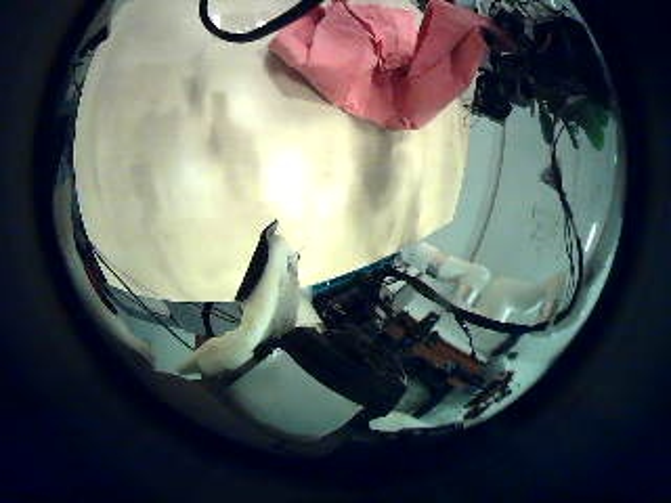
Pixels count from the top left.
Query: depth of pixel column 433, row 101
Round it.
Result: 25 centimetres.
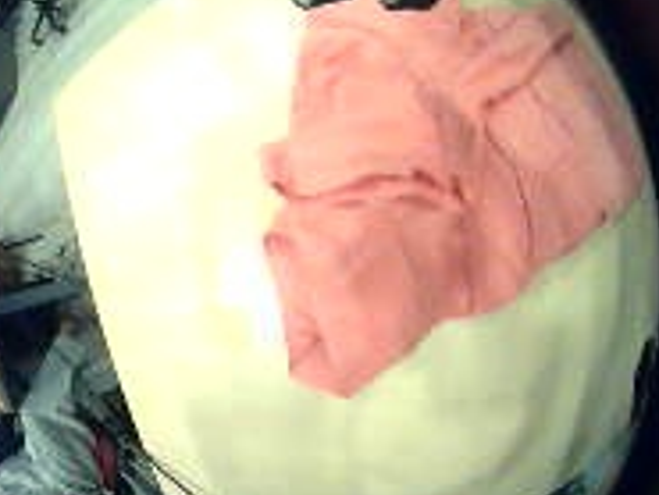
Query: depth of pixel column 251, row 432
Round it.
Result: 27 centimetres.
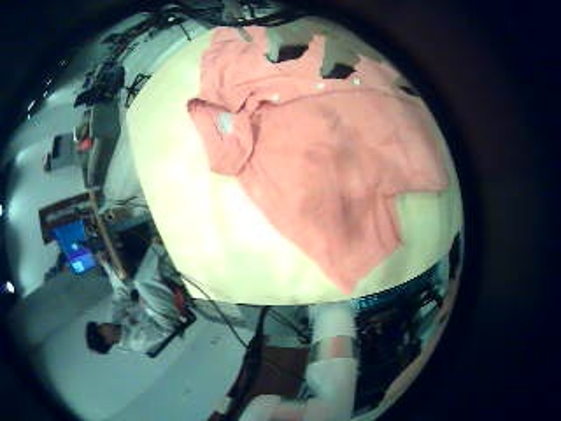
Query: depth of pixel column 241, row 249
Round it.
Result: 26 centimetres.
